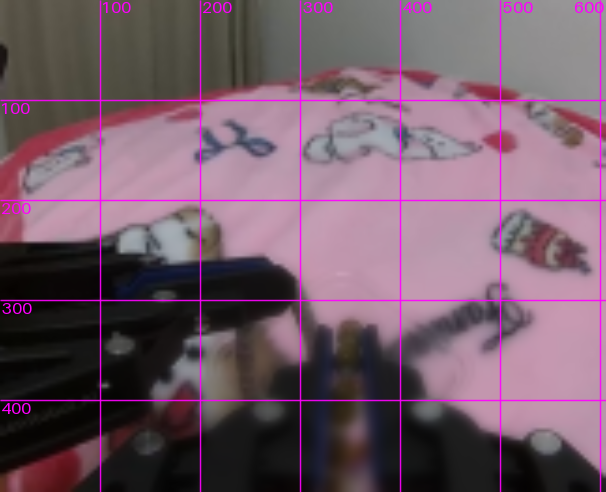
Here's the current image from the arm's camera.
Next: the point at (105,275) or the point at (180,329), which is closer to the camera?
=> point at (180,329)
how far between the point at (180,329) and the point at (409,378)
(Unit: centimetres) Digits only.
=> 6.4
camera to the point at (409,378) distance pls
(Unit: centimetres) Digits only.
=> 9.3
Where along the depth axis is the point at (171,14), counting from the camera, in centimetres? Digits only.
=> 156.9
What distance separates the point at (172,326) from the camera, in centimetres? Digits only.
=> 9.9
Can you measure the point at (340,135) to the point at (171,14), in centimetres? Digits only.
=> 153.2
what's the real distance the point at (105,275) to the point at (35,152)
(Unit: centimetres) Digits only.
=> 67.9
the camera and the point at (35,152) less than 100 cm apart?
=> Yep
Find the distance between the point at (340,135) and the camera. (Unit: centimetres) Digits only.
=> 60.6
